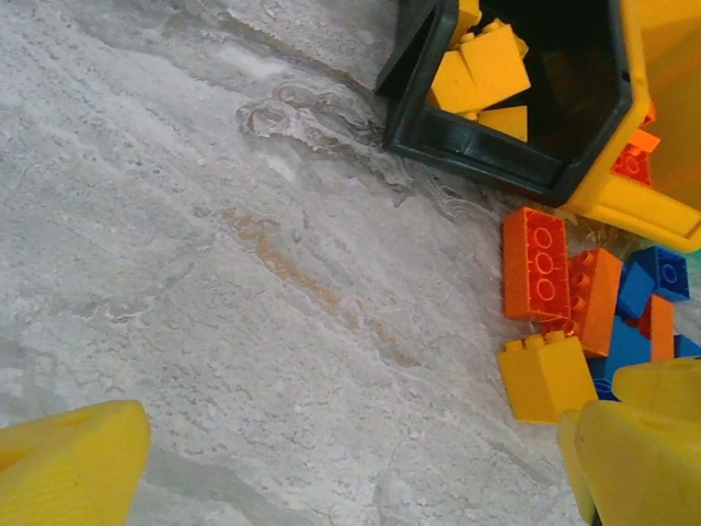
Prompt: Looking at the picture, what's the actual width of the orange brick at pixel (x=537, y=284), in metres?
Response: ~0.037 m

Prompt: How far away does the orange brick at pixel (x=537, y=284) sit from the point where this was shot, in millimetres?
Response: ~244 mm

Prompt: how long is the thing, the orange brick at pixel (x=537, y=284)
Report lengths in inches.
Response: ~2.6 in

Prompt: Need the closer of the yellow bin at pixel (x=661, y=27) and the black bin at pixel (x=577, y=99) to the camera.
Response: The black bin

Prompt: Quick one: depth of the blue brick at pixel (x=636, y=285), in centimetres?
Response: ~26.1 cm

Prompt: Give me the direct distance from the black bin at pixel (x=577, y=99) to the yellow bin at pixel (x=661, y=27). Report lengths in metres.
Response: ~0.140 m

